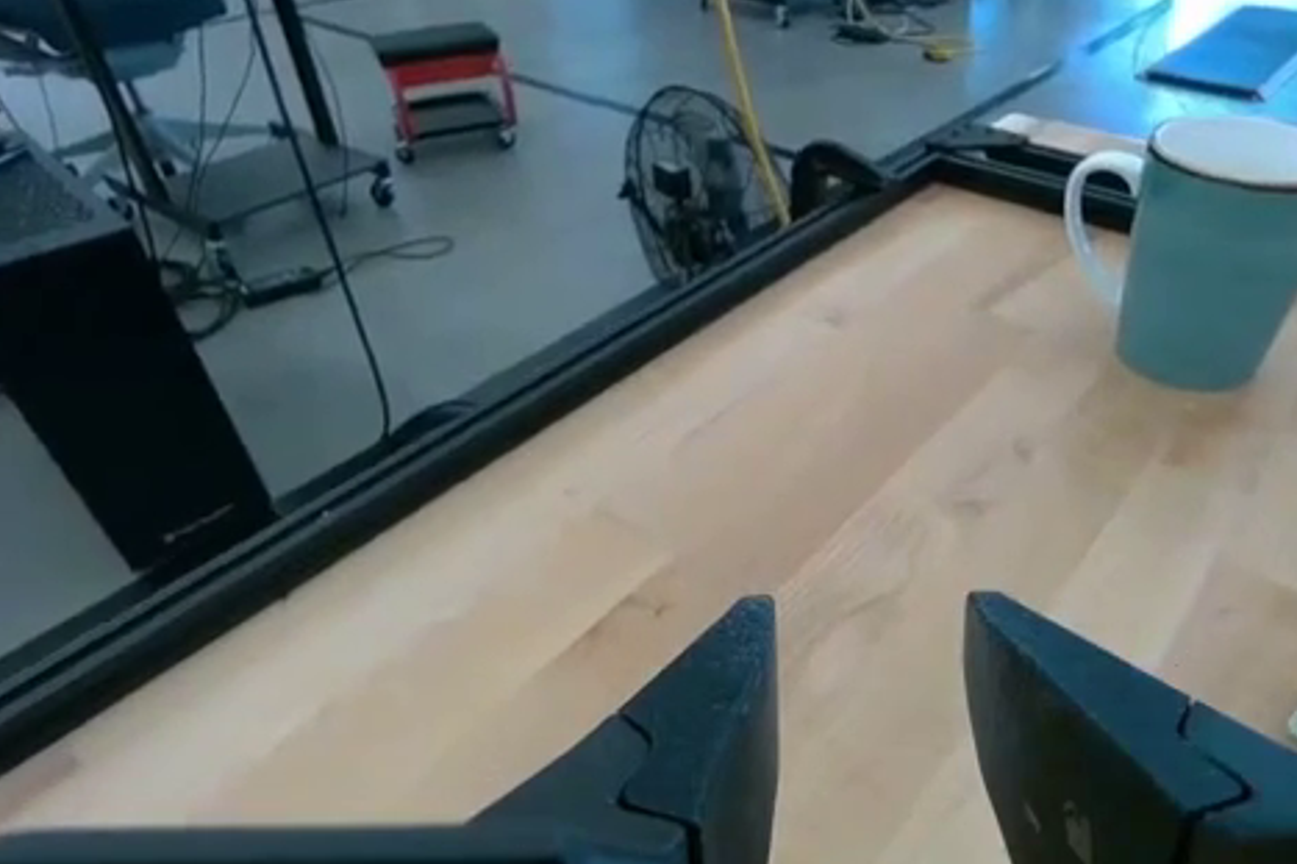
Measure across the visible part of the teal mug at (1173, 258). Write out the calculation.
True span: about 13.3 cm
Edges: (1125, 360), (1241, 117)
Apparent span = sqrt((1241 - 1125)^2 + (360 - 117)^2) = 269 px
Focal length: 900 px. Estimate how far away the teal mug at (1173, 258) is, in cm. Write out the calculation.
Depth = focal length * true span / apparent span = 900 * 13.3 / 269 = 44.5 cm
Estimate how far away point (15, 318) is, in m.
1.303
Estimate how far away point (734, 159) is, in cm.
176.2
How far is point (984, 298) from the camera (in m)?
0.560
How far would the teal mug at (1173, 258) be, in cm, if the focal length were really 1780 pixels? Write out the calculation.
Depth = focal length * true span / apparent span = 1780 * 13.3 / 269 = 88.0 cm
